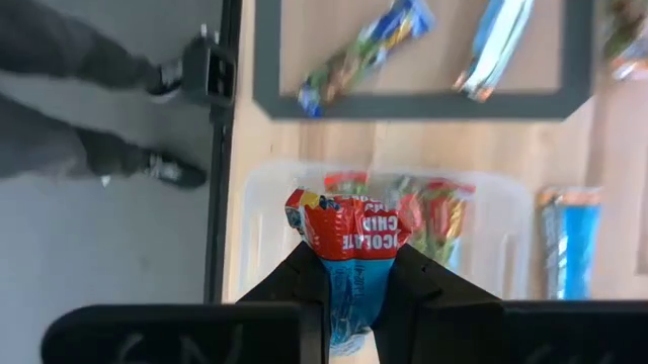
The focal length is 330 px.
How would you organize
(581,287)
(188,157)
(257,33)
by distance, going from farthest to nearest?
1. (188,157)
2. (257,33)
3. (581,287)

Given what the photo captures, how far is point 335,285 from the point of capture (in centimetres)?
7.6

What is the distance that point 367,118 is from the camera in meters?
0.303

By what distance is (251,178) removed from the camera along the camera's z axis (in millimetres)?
325

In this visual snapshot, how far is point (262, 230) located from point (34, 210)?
1.600 metres

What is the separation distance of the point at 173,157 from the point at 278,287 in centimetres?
138.8

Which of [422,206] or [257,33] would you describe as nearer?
[422,206]

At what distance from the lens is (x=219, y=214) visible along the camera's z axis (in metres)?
0.333

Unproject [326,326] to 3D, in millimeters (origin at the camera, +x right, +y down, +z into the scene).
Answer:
(1, 29, 65)

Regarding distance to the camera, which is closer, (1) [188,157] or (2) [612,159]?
(2) [612,159]

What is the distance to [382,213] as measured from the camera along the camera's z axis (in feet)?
0.252

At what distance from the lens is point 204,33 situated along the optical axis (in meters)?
0.286

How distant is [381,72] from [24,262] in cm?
180.6

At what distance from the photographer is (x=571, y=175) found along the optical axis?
0.273m

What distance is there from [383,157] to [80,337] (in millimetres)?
282

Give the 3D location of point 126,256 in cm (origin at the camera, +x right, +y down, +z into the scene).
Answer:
(-81.4, 31.6, 136.1)

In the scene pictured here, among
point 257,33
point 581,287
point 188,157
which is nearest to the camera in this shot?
point 581,287

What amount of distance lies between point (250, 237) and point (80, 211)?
142.5 cm

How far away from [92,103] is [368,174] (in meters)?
1.412

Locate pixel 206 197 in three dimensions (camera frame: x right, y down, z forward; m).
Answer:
(-0.119, 0.018, 0.339)

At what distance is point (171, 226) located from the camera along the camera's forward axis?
1330 millimetres

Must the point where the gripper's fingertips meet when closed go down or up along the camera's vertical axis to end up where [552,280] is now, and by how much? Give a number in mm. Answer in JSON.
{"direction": "down", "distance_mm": 64}

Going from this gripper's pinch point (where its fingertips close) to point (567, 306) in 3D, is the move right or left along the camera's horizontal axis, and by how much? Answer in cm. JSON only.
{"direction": "right", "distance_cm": 1.6}

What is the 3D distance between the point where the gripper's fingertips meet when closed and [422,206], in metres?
0.173

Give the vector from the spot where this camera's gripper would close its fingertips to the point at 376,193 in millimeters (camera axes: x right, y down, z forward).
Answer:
(39, -7, 192)

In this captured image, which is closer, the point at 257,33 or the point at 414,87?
the point at 414,87

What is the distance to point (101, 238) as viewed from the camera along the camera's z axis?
4.507ft
